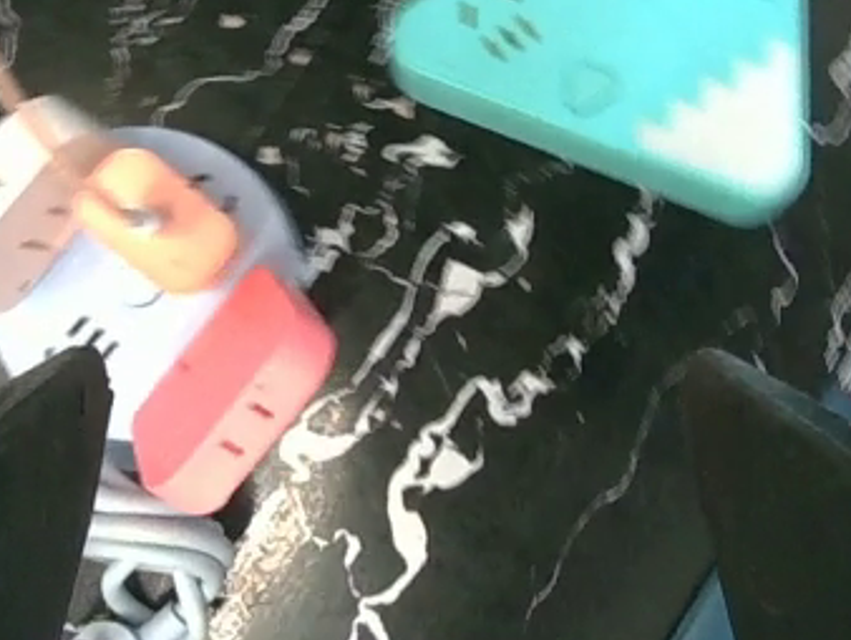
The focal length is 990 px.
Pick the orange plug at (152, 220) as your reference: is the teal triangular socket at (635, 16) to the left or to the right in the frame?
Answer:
Right.
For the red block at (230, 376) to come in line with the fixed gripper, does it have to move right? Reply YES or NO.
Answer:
YES.
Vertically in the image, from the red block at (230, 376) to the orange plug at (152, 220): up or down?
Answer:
Up.
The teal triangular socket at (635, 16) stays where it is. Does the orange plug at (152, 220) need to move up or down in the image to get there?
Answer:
Up.
